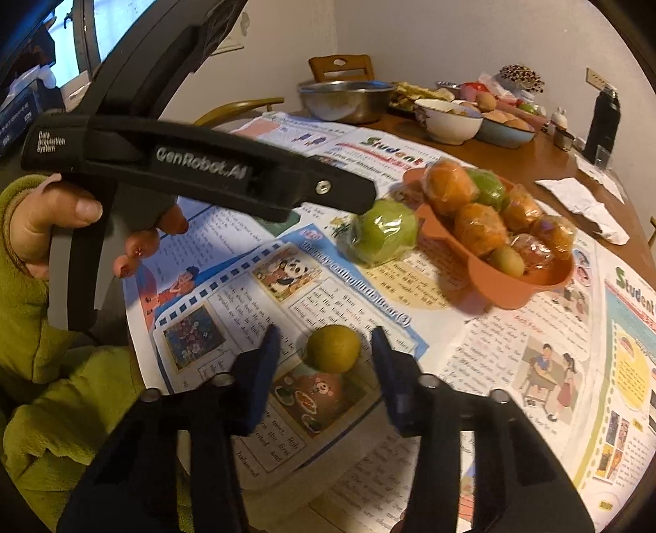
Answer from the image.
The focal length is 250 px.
### For this image, determine the depth of pixel (180, 186). (in inches)
3 in

### Between pixel (328, 188) and pixel (431, 114), which is further from where the shot was taken?
Pixel (431, 114)

### distance camera pixel (516, 286)
(in inches)
5 in

### What's the range from the camera to pixel (223, 254), in inches?
8 in

